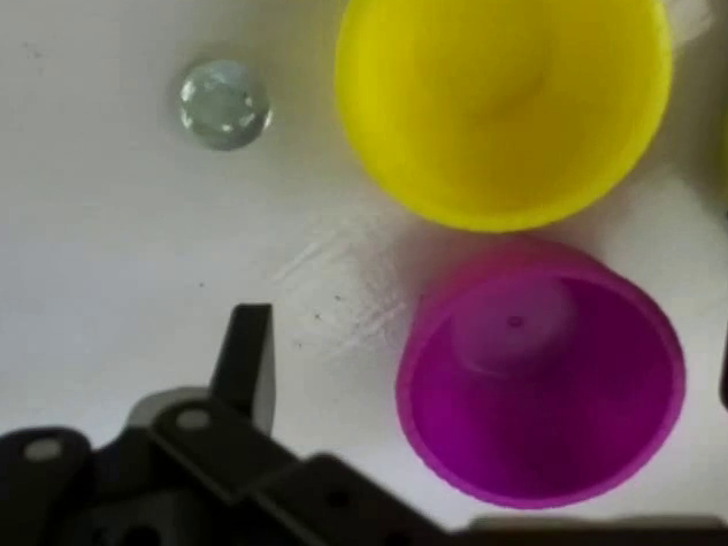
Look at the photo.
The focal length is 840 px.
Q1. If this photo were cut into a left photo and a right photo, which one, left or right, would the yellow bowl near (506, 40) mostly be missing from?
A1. Left

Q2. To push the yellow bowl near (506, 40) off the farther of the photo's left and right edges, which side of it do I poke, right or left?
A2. Right

